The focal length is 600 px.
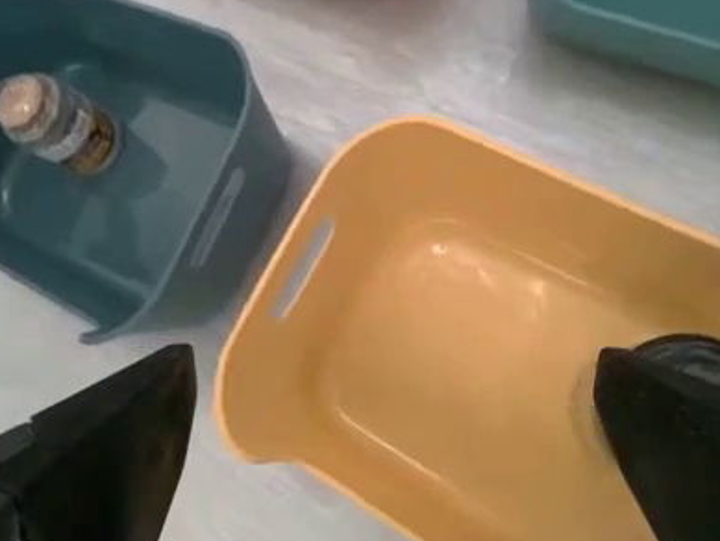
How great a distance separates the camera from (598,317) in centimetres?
26.3

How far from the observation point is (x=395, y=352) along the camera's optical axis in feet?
0.93

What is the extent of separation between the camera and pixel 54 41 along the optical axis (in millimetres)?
348

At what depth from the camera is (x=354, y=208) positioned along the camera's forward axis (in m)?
0.25

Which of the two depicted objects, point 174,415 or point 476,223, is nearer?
point 174,415

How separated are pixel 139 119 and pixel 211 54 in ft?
0.33

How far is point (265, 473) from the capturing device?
0.962ft

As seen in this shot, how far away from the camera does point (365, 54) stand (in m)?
0.33

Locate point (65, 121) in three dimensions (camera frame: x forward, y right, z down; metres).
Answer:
(0.312, -0.157, -0.079)

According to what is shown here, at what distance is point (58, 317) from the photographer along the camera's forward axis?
34.5 centimetres

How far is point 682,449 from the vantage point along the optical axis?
0.276 feet

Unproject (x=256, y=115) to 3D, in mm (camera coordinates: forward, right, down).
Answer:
(252, -44, -66)

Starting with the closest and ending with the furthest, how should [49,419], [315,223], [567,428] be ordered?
[49,419]
[315,223]
[567,428]

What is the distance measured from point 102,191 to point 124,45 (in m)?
0.09

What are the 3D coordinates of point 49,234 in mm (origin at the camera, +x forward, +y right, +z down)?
(352, -187, -22)

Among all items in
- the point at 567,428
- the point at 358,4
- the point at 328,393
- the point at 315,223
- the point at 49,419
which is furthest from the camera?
the point at 358,4

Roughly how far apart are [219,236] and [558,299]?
0.15 meters

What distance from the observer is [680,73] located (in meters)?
0.26

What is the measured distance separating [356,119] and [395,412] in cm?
15.3

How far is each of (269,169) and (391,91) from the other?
0.269 ft

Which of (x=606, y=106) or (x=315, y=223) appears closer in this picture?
(x=315, y=223)

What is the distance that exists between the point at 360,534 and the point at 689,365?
0.18 m

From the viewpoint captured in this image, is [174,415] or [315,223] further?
[315,223]
